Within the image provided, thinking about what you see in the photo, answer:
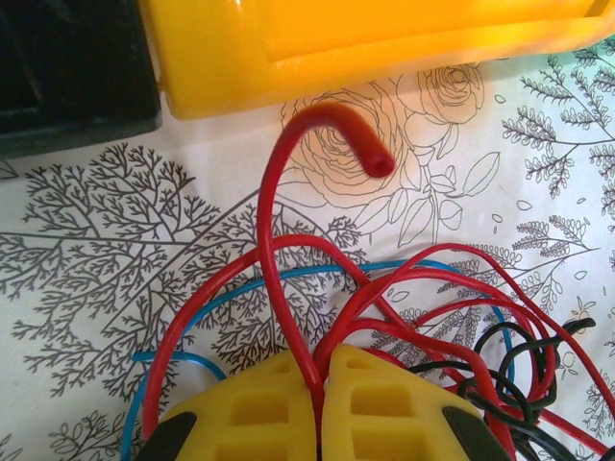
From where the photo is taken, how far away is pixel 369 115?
107mm

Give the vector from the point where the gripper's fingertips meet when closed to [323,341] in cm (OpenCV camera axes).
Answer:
(0.1, -0.7, 0.0)

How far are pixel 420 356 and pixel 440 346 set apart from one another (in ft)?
0.04

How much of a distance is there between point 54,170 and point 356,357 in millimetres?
78

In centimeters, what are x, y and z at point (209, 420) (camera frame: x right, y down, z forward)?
(-1.7, 3.2, 6.2)

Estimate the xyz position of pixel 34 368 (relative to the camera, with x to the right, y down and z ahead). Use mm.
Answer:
(-57, 28, 77)

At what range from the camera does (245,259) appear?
90mm

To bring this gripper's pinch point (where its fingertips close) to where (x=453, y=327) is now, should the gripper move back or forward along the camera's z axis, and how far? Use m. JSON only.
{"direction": "forward", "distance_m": 0.021}

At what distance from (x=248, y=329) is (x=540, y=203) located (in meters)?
0.11

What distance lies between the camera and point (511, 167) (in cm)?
12.6

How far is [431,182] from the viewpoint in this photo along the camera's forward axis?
11.4 centimetres

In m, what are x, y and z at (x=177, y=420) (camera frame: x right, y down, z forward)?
(-0.022, 0.032, 0.062)

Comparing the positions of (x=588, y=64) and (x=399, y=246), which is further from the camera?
(x=588, y=64)

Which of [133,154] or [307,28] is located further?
[133,154]

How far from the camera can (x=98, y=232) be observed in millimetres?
82

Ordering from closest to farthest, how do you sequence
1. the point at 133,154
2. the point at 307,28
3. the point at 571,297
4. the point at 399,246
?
the point at 307,28, the point at 133,154, the point at 399,246, the point at 571,297

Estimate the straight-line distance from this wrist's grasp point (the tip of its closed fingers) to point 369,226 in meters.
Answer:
0.04

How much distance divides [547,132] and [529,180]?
0.02 m

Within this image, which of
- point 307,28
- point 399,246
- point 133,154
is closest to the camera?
point 307,28

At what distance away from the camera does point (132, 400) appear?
3.26 inches

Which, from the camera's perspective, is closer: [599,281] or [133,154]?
[133,154]

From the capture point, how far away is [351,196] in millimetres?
104

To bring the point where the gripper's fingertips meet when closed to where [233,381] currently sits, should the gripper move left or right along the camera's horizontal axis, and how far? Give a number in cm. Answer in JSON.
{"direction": "left", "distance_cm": 1.7}

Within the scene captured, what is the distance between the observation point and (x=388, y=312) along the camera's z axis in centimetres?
10.4

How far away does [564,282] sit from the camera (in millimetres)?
133

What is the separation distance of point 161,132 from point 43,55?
40mm

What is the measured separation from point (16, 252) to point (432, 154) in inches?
4.29
